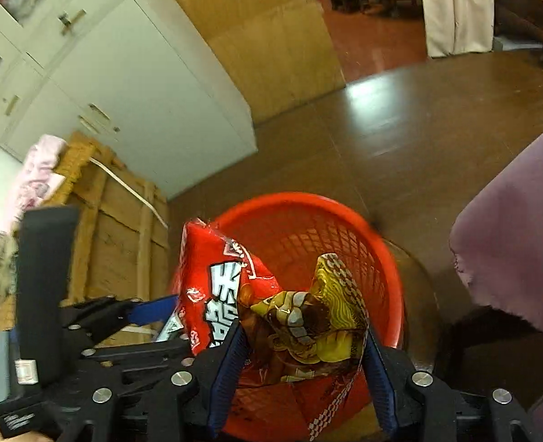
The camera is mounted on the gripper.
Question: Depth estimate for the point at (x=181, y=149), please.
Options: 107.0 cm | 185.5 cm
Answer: 107.0 cm

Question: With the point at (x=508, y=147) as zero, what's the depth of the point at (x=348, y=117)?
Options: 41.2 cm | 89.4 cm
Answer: 41.2 cm

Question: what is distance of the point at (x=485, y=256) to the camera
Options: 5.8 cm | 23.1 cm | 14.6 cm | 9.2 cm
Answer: 14.6 cm

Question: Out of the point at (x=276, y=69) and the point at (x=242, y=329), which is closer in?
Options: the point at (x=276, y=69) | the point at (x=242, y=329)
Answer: the point at (x=242, y=329)

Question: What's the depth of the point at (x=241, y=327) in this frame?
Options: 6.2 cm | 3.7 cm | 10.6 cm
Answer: 10.6 cm

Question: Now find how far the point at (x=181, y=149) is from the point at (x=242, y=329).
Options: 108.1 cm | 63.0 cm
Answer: 108.1 cm

